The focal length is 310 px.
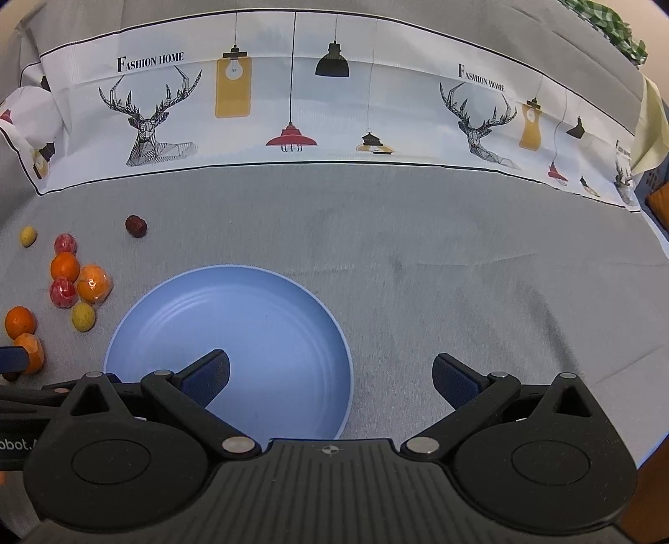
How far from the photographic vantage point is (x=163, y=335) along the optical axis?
0.237m

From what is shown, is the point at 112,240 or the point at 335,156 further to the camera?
the point at 335,156

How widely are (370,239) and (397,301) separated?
0.278ft

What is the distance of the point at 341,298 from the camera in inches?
11.41

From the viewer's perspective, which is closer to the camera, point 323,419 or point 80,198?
point 323,419

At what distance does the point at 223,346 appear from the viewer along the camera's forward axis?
0.242 metres

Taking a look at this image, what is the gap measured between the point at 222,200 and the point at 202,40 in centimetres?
30.8

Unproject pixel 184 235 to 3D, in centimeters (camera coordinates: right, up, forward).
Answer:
(-16.5, 5.0, 31.8)

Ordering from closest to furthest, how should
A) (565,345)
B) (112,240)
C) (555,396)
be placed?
(555,396)
(565,345)
(112,240)

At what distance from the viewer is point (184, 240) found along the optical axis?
314 mm

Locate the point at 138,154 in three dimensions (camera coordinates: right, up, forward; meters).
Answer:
(-0.317, 0.207, 0.409)

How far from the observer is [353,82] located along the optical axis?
45.4cm

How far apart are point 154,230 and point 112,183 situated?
0.514ft

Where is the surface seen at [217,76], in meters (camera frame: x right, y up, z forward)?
(-0.192, 0.340, 0.413)

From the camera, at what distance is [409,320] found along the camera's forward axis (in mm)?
283

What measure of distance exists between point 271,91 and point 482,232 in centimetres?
39.8

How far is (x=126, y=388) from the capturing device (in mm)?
76

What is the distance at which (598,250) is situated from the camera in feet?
1.349

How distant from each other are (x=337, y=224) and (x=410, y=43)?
376 millimetres

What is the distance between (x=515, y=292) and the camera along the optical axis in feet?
1.040

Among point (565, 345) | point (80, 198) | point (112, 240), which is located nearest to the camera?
point (565, 345)

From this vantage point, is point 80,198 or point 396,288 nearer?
point 396,288

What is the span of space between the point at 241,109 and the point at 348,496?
53.9 cm
